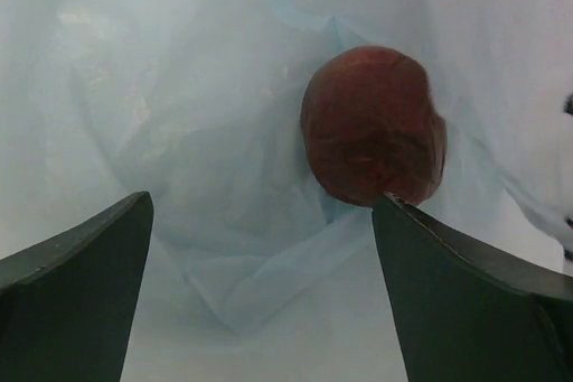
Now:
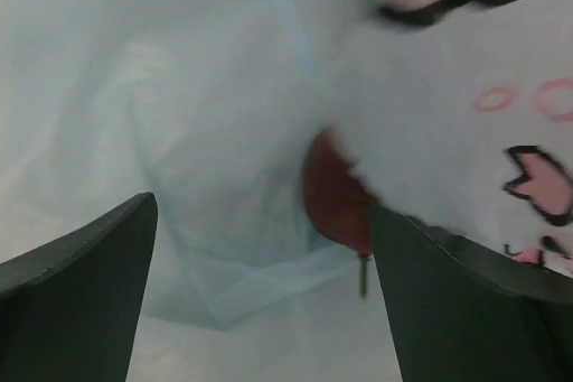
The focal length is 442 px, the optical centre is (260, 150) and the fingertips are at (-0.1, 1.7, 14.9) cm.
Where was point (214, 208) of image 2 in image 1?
[205, 189]
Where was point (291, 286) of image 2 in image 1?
[311, 268]
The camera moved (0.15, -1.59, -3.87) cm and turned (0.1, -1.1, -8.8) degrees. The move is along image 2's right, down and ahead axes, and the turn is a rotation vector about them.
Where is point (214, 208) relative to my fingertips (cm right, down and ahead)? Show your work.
Match in image 1: (205, 189)
Lens distortion: small
Without the rotation = (205, 189) rotated by (-0.1, 1.1, 8.8) degrees = (208, 181)
Parallax in y = 181 - 208 = -27 px
Pixels from centre = 181 - 150 = 31 px
Depth = (focal length · move down - pixels from centre · move ahead) / parallax = (442 · (-1.59) - 31 · (-3.87)) / (-27) = (-702.78 - (-119.97)) / (-27) = -582.81 / (-27) = 21.6 cm
Right of the camera = (x - centre x) · depth / focal length = (214 - 260) · 21.6 / 442 = -2.2 cm
Down from the camera = (y - centre y) · depth / focal length = (208 - 150) · 21.6 / 442 = 2.8 cm
From the fingertips = (right, down, depth) - fingertips = (-2.2, 2.8, 21.6) - (-0.1, 1.7, 14.9) = (-2.1, 1.1, 6.7) cm
If I closed now, would that point be between the fingertips? no
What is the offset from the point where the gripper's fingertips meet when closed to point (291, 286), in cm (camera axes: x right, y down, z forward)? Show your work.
Match in image 1: (311, 268)
Lens distortion: small
Without the rotation = (311, 268) rotated by (-0.1, 1.1, 8.8) degrees = (301, 276)
Parallax in x = 301 - 291 = 10 px
Pixels from centre = 301 - 260 = 41 px
Depth = (focal length · move right - pixels from centre · move ahead) / parallax = (442 · 0.15 - 41 · (-3.87)) / 10 = (66.3 - (-158.67)) / 10 = 224.97 / 10 = 22.5 cm
Right of the camera = (x - centre x) · depth / focal length = (291 - 260) · 22.5 / 442 = 1.6 cm
Down from the camera = (y - centre y) · depth / focal length = (286 - 150) · 22.5 / 442 = 6.9 cm
From the fingertips = (right, down, depth) - fingertips = (1.6, 6.9, 22.5) - (-0.1, 1.7, 14.9) = (1.7, 5.2, 7.6) cm
If I closed now, would that point be between the fingertips? no
